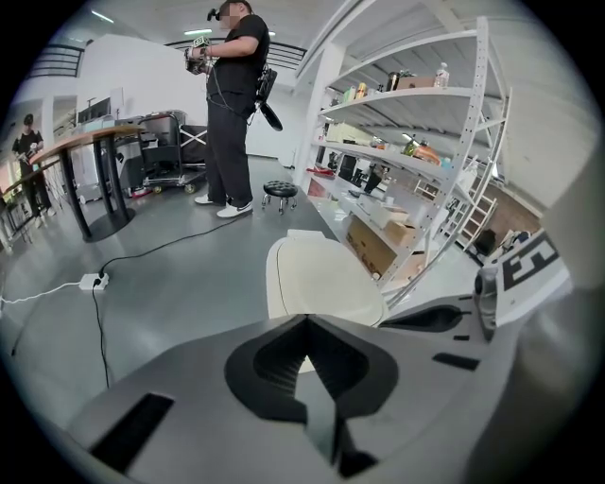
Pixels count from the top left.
> I need the depth offset of the surface at (249, 216) relative to the surface at (222, 323), please. (Unit: inches) Format: JSON
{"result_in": 26.2}
> Could you check which is nearer to the camera, the surface at (404, 296) or the surface at (426, 307)? Format: JSON
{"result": "surface at (426, 307)"}
> Need to know the nearer one: the surface at (183, 158) or the surface at (425, 250). Format: JSON
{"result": "surface at (425, 250)"}
> Looking at this photo, what's the depth of the surface at (370, 291), in inches? Format: JSON
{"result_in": 10.3}
